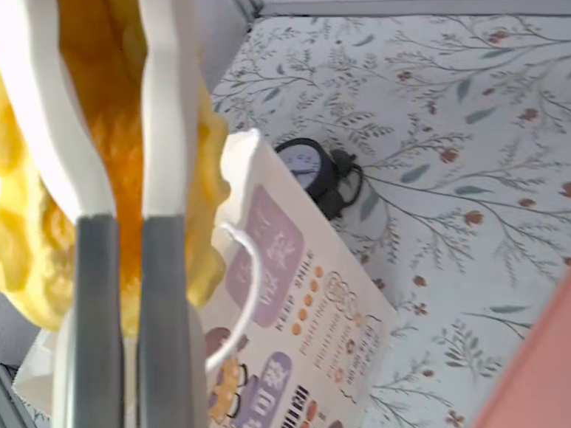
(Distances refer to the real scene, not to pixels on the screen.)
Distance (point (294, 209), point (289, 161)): 10.1 inches.
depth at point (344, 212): 23.8 inches.
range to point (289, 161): 24.7 inches.
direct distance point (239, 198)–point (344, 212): 12.1 inches.
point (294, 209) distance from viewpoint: 14.8 inches.
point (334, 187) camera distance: 23.9 inches.
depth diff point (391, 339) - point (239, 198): 8.1 inches.
